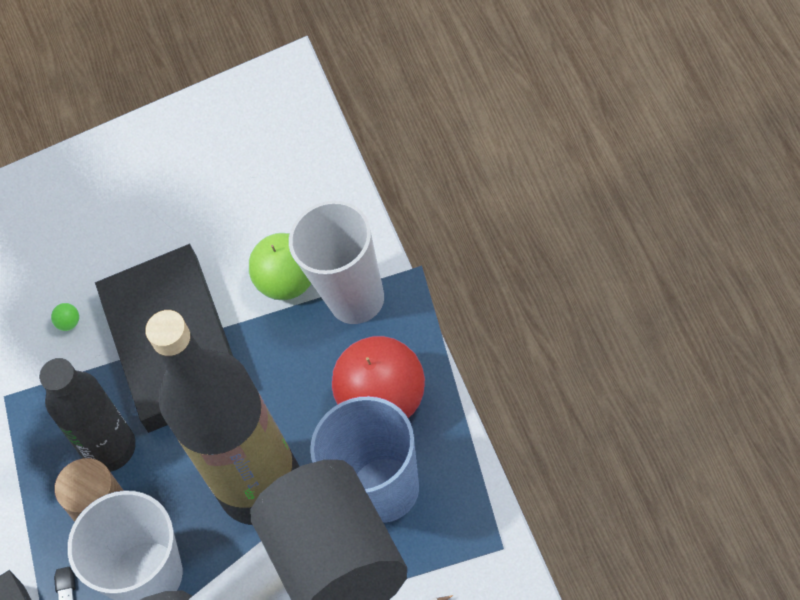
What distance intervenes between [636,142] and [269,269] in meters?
1.058

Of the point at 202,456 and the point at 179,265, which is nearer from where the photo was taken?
the point at 202,456

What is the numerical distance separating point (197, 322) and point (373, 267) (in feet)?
0.579

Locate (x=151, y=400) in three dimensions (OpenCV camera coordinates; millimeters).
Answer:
(-219, 88, 2053)

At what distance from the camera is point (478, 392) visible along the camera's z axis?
2892 mm

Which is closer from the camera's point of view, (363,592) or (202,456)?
(363,592)

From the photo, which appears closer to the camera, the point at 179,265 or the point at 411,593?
the point at 411,593

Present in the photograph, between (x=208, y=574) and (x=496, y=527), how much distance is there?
0.251m

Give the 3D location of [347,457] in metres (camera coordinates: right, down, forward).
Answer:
(-0.045, 0.134, 1.985)

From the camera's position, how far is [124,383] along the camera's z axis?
82.57 inches

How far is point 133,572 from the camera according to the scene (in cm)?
200.4

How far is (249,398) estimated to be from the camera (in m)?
1.854

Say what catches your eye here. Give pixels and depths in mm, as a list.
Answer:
- cup (372, 451): 1999 mm

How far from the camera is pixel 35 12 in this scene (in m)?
3.302

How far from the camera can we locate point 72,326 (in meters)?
2.123

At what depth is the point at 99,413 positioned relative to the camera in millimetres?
1979

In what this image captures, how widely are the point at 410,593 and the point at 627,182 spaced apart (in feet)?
3.763

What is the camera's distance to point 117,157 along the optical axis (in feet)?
7.271
